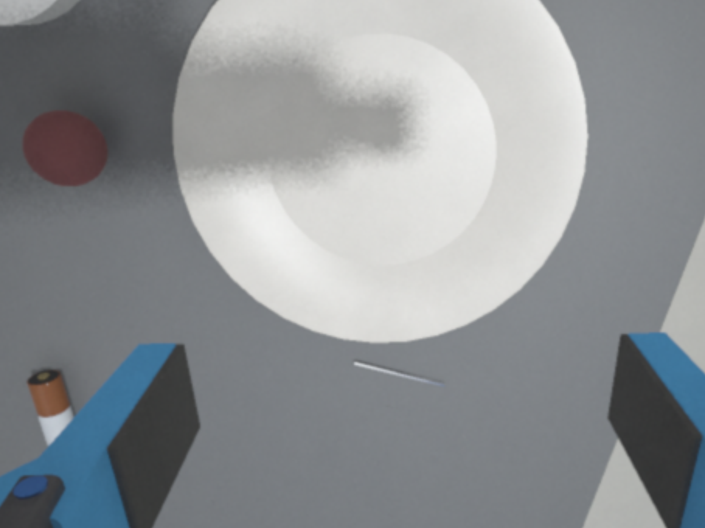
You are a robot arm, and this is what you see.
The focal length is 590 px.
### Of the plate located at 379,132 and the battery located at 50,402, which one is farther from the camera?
the battery

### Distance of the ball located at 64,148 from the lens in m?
roughly 0.340 meters

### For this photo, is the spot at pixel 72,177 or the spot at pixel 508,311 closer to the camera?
the spot at pixel 72,177

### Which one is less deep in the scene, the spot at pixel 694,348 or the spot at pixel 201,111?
the spot at pixel 201,111

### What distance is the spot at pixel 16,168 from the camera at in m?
roughly 0.388 meters

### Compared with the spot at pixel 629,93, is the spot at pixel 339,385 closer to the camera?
no

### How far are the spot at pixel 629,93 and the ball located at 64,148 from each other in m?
roughly 0.324 meters

